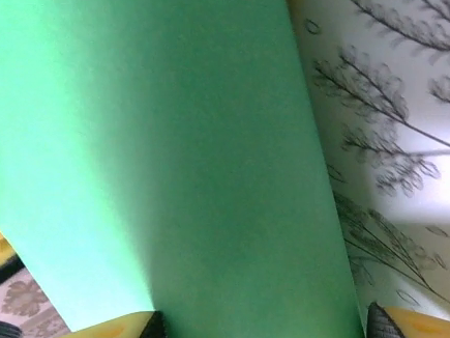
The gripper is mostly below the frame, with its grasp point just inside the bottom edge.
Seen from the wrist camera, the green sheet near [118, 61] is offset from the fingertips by 2.6 cm left.
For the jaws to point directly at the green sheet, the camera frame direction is up.
